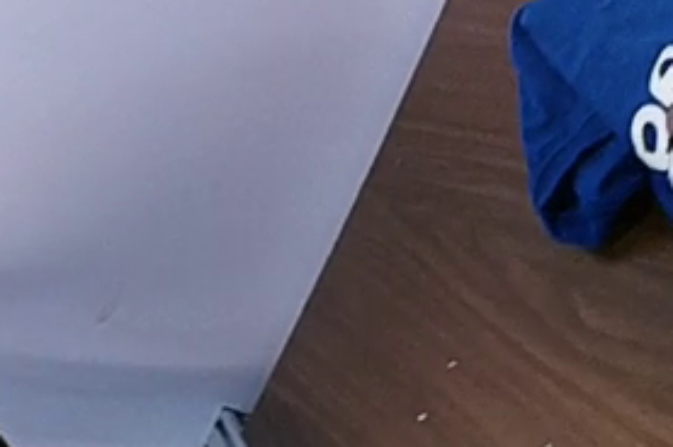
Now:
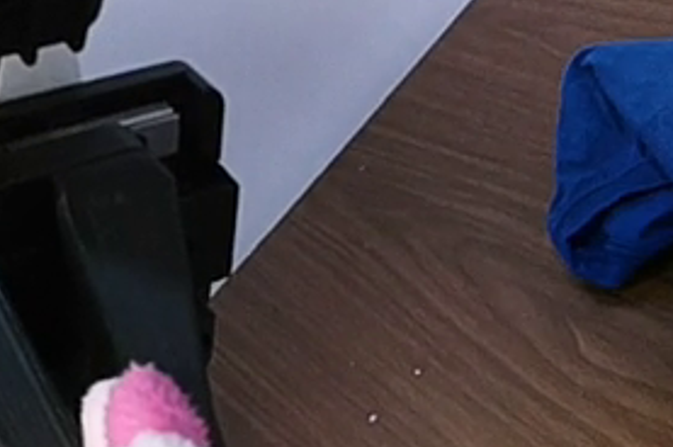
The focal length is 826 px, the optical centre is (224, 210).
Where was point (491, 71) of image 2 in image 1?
[486, 37]
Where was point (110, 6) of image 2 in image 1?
[116, 94]
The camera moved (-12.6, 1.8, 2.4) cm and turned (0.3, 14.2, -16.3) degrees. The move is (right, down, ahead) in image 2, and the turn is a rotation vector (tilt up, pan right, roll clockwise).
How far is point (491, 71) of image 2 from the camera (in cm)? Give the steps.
Same point in image 1: (486, 37)
Lens distortion: too large to triangulate
Depth by eye ≈ 59.1 cm
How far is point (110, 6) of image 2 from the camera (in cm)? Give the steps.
Same point in image 1: (116, 94)
Lens distortion: small
With the camera's turn undone = (116, 94) rotated by (-0.3, -14.2, 16.3) degrees = (-61, 34)
Parallax in x = -61 - 110 = -171 px
Pixels from centre = -61 - 224 = -285 px
Depth = (focal length * move right - pixels from centre * move ahead) / parallax = (826 * (-12.6) - (-285) * 2.4) / (-171) = (-10407.6 - (-684)) / (-171) = -9723.6 / (-171) = 56.9 cm
